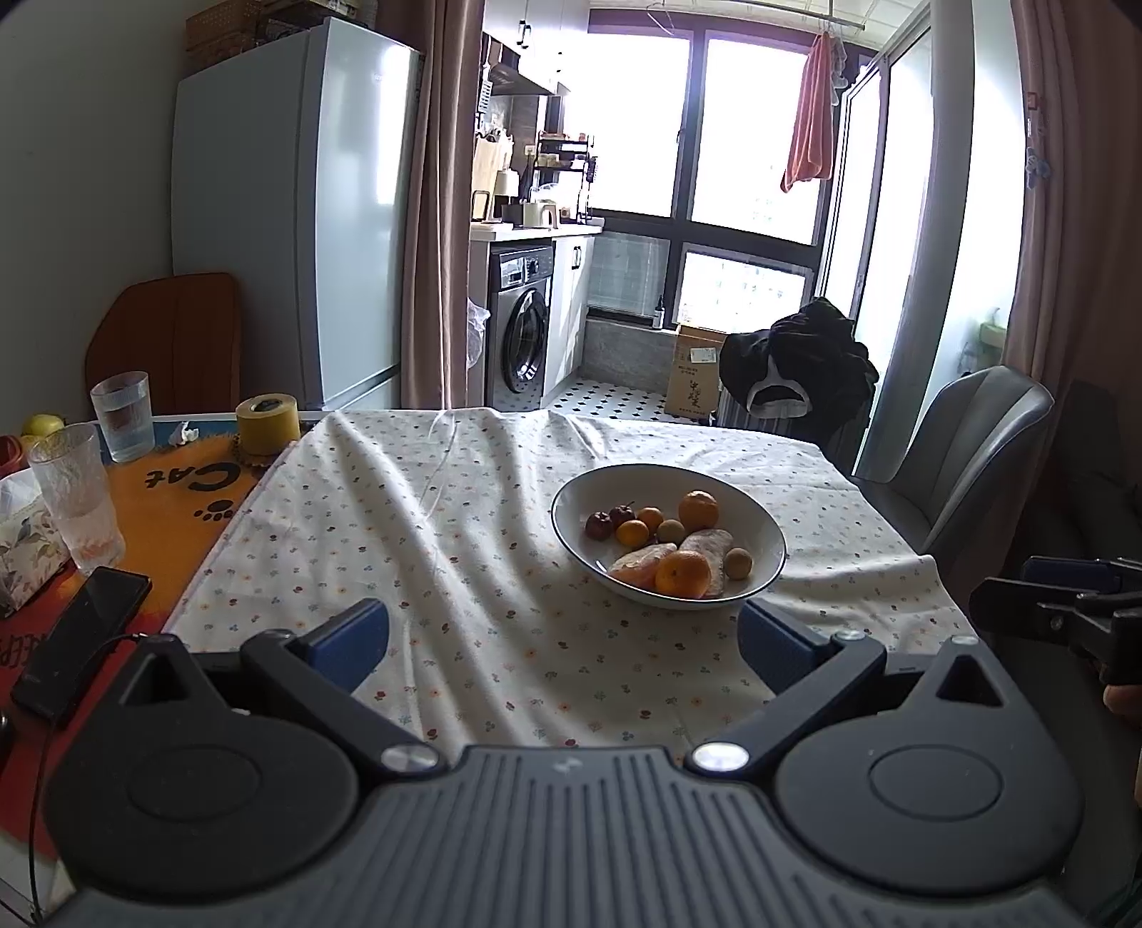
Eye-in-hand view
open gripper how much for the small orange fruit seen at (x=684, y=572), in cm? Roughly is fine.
That'd be about 4 cm.
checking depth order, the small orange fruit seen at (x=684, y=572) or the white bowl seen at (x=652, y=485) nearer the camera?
The small orange fruit, it seems.
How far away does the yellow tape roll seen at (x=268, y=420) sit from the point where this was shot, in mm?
It's about 546 mm away.
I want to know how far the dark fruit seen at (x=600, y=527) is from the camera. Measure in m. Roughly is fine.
Somewhere near 0.46 m.
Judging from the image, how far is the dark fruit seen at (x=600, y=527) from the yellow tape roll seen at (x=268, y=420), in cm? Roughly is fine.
About 40 cm.
